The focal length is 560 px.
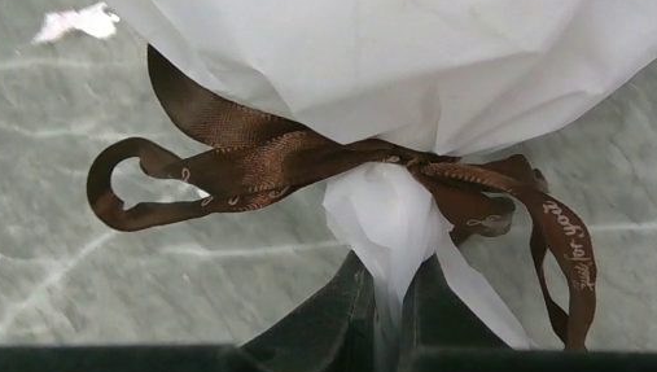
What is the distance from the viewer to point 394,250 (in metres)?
0.114

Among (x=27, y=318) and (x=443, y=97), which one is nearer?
(x=443, y=97)

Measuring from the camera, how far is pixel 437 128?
96 millimetres

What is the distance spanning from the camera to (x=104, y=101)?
0.244 m

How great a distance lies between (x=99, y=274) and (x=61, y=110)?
0.231 feet

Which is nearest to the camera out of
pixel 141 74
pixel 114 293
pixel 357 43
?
pixel 357 43

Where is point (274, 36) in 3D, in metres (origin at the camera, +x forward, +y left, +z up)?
(0.086, 0.008, 0.022)

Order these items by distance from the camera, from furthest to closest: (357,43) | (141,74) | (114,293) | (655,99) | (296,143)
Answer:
(114,293) > (141,74) > (655,99) > (296,143) > (357,43)

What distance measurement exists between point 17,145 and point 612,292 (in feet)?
0.847

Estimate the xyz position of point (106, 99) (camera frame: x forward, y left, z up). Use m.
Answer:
(0.244, 0.088, 0.035)

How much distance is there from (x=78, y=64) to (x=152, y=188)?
0.058 m

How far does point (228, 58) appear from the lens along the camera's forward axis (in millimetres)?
91

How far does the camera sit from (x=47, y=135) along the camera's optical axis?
251 mm

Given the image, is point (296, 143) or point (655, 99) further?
point (655, 99)

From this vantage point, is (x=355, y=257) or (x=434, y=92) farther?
(x=355, y=257)

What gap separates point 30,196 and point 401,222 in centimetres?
20.0

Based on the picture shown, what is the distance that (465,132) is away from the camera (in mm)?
96

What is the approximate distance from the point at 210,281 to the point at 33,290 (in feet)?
0.255

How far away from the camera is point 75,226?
25.7cm

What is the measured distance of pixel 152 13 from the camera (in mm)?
95

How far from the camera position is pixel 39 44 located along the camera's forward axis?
0.799 ft

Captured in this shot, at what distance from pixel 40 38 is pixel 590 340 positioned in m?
0.261

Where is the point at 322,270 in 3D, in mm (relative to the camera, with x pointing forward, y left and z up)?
(245, 2, -36)
